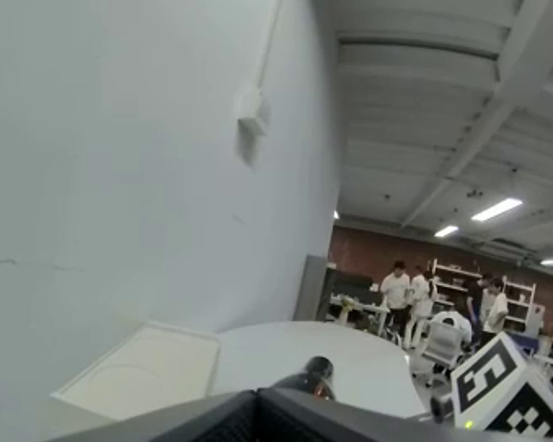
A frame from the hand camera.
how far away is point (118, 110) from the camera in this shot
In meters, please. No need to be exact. approx. 0.29 m
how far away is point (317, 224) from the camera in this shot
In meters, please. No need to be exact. approx. 1.64 m
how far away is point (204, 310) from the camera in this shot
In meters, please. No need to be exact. approx. 0.54 m
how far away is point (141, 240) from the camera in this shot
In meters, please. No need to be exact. approx. 0.35 m
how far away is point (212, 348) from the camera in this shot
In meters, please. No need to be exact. approx. 0.34 m
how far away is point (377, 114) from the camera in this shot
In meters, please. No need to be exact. approx. 2.45 m
